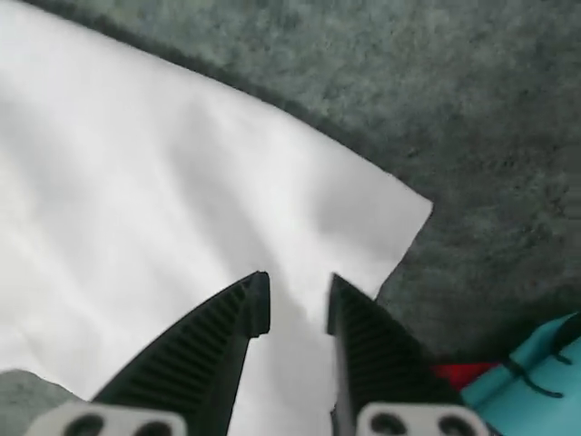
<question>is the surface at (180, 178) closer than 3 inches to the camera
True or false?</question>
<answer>False.</answer>
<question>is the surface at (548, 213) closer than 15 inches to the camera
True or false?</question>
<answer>True.</answer>
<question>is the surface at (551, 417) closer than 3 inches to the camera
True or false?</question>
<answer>False.</answer>
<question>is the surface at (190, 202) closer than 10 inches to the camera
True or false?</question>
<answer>True.</answer>
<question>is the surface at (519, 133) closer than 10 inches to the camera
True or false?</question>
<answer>True.</answer>
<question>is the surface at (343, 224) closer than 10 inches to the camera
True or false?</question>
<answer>True.</answer>
